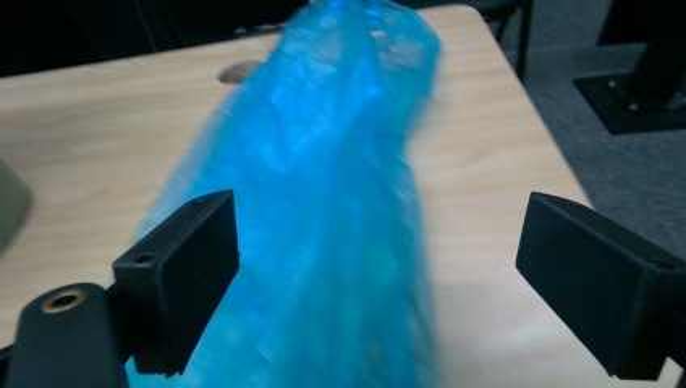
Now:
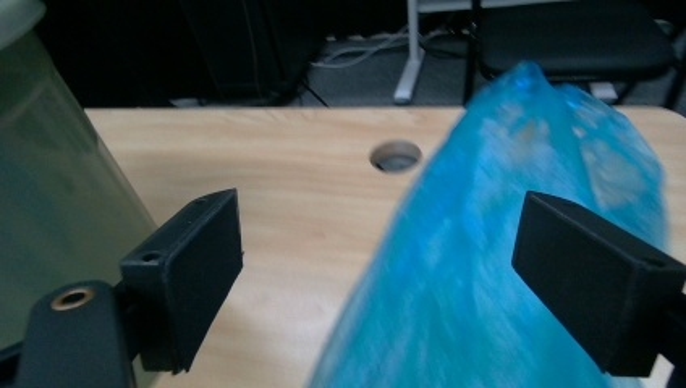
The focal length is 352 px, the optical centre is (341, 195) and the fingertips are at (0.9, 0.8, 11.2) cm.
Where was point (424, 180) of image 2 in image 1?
[249, 85]
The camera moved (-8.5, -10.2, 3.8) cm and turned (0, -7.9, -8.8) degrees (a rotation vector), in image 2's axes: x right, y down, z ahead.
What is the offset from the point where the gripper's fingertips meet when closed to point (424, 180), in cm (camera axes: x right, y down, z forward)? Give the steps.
Same point in image 1: (249, 85)
Lens distortion: small
With the camera's turn undone = (249, 85) rotated by (0, 7.9, 8.8) degrees = (316, 79)
Disparity in x = 316 − 424 = -108 px
Pixels from centre = 316 − 341 = -25 px
Depth = (focal length × move right − pixels from centre × move ahead) ÷ disparity = (352 × (-8.5) − (-25) × 3.8) ÷ (-108) = (-2992 − (-95)) ÷ (-108) = -2897 ÷ (-108) = 26.8 cm
Right of the camera = (x − centre x) × depth ÷ focal length = (424 − 341) × 26.8 ÷ 352 = 6.3 cm
Down from the camera = (y − centre y) × depth ÷ focal length = (180 − 195) × 26.8 ÷ 352 = -1.1 cm
From the fingertips = (right, down, depth) − fingertips = (6.3, -1.1, 26.8) − (0.9, 0.8, 11.2) = (5.4, -1.9, 15.6) cm
If I closed now, would that point be between the fingertips? no
